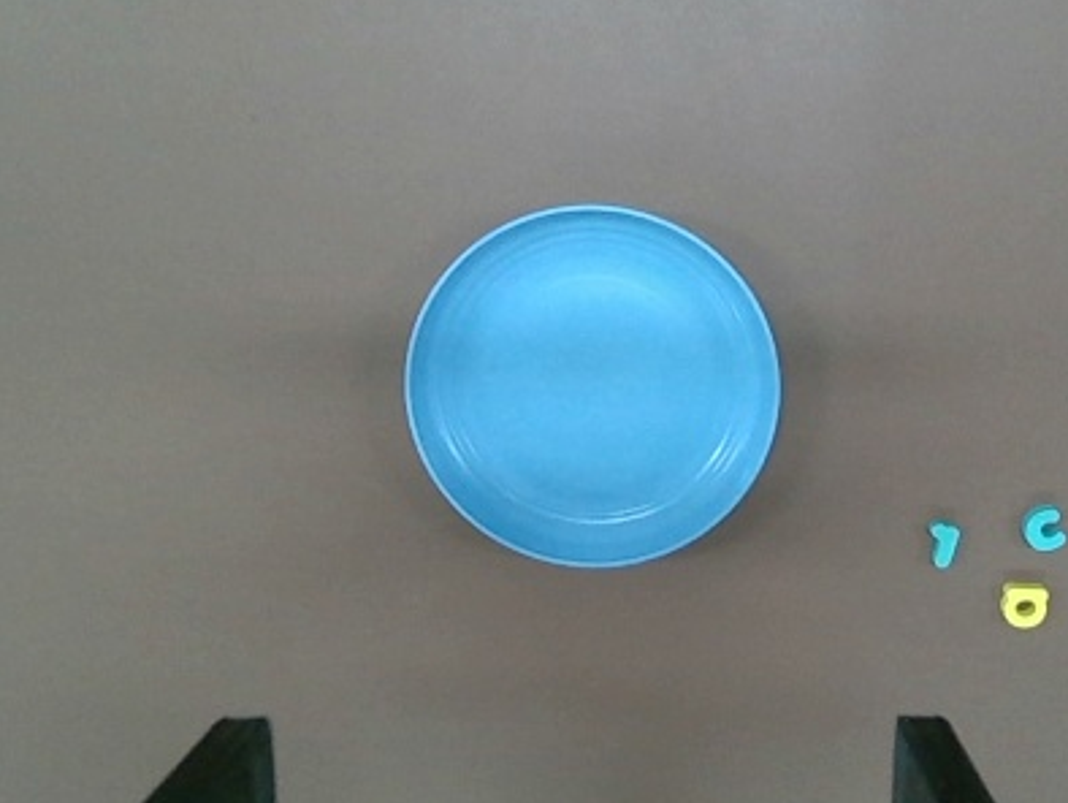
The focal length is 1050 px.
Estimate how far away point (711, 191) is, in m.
0.56
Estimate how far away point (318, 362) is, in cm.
57.7
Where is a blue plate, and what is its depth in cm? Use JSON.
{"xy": [594, 356], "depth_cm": 57.3}
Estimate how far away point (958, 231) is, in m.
0.56
